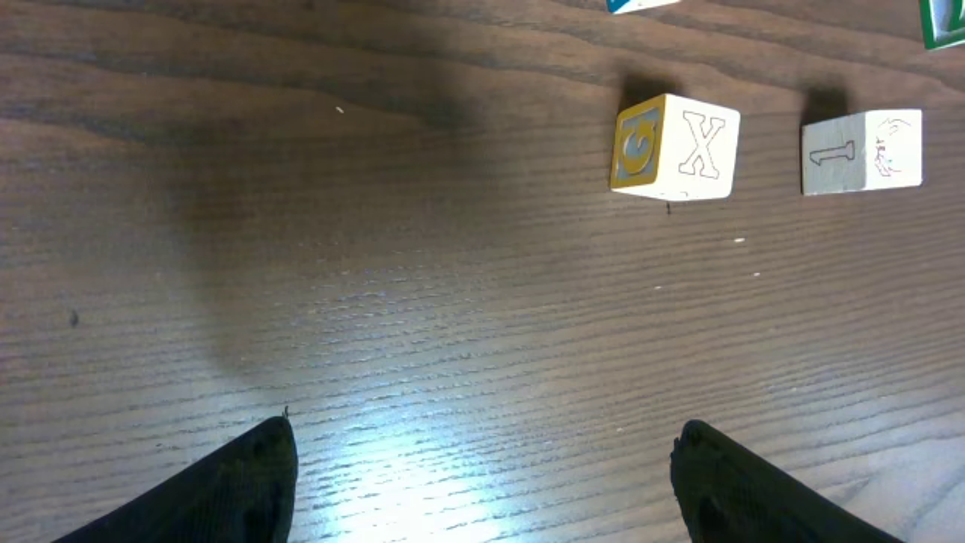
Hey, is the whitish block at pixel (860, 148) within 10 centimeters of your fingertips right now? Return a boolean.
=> False
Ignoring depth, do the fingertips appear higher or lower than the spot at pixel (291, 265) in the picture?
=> Lower
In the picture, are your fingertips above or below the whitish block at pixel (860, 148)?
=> Below
